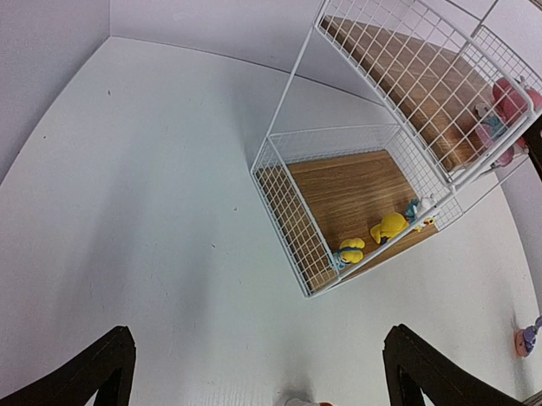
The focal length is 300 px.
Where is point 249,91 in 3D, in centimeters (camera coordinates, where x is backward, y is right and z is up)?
(-53.5, -4.1, 21.4)

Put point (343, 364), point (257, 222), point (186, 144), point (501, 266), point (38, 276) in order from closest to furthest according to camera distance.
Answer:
point (38, 276)
point (343, 364)
point (257, 222)
point (186, 144)
point (501, 266)

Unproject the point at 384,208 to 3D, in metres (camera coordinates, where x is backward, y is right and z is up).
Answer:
(-0.463, 0.187, -0.009)

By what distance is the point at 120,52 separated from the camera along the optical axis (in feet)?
1.627

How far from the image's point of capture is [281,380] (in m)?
0.293

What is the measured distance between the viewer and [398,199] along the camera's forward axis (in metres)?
0.486

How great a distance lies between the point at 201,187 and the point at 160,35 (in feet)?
1.390

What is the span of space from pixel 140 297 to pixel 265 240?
0.173 meters

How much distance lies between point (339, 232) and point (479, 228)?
404 millimetres

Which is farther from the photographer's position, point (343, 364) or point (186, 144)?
point (186, 144)

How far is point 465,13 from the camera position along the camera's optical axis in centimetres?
47.6

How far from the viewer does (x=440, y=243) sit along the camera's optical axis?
485mm

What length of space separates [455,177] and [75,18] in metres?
0.605

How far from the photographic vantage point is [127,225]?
13.06 inches

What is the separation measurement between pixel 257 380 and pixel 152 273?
17.1cm

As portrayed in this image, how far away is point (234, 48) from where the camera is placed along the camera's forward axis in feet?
1.971

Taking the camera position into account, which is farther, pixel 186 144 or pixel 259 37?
pixel 259 37

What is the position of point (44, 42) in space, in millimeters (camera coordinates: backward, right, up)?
(-316, -351, 249)

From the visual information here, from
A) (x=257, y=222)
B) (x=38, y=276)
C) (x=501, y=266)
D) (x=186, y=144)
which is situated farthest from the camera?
(x=501, y=266)

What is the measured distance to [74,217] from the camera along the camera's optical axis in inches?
12.28

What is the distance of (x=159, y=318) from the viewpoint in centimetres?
29.1

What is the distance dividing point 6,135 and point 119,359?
0.417 m

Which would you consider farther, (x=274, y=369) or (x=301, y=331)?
(x=301, y=331)
